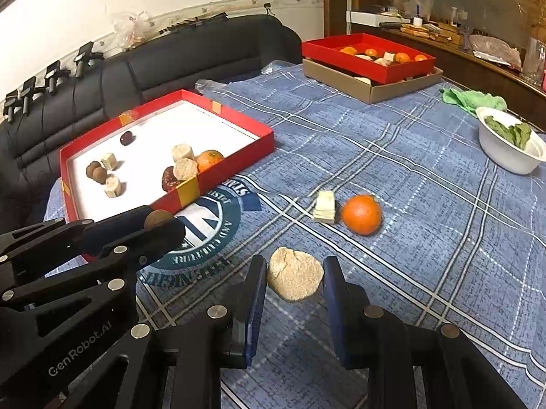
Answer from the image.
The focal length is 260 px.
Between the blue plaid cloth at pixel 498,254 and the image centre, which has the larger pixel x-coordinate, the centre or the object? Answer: the object
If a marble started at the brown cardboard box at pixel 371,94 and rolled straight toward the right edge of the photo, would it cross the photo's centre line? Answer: no
